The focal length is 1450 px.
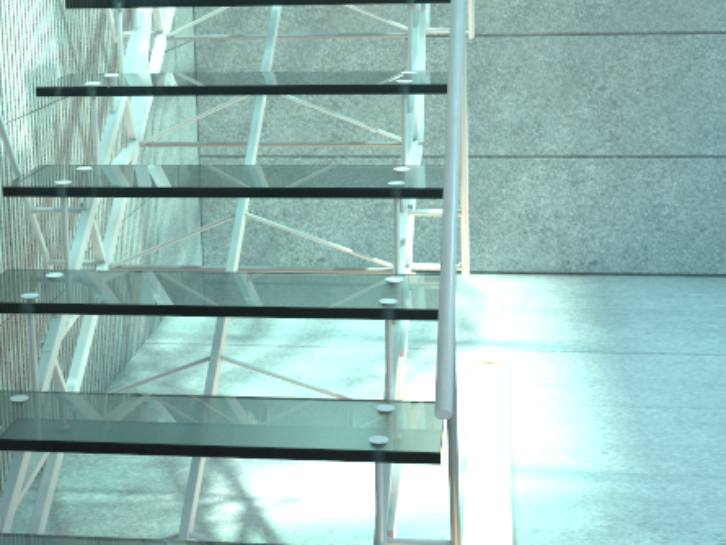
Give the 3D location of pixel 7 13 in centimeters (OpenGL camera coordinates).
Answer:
(-74, 54, -297)

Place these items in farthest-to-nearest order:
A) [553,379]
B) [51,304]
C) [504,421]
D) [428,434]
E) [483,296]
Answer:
[483,296] > [553,379] > [504,421] > [51,304] > [428,434]

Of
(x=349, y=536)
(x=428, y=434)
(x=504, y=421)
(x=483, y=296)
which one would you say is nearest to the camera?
(x=428, y=434)

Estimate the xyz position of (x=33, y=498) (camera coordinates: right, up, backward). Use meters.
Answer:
(-0.71, -0.49, -3.11)

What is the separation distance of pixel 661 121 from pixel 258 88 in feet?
7.58

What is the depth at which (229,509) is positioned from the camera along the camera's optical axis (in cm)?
306

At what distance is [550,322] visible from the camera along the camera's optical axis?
4392 mm

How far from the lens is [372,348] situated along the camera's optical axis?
415cm

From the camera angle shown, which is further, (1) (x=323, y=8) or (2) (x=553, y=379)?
(1) (x=323, y=8)

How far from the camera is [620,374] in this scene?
3.91m

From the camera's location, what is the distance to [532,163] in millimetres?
4860

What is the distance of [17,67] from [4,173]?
244 mm

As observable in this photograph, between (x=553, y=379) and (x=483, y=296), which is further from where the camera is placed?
(x=483, y=296)

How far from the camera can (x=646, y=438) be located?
3.45 m

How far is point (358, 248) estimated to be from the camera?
16.3 feet

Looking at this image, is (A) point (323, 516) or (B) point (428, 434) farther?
(A) point (323, 516)

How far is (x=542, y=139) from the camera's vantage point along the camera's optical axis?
4.83 metres

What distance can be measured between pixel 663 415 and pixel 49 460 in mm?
1622

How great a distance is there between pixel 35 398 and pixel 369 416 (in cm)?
58

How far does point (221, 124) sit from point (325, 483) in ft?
6.63

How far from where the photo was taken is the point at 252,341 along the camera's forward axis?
4.22m

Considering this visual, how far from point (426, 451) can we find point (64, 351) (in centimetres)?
145

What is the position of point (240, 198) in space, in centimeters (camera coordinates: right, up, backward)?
(-24, 15, -284)
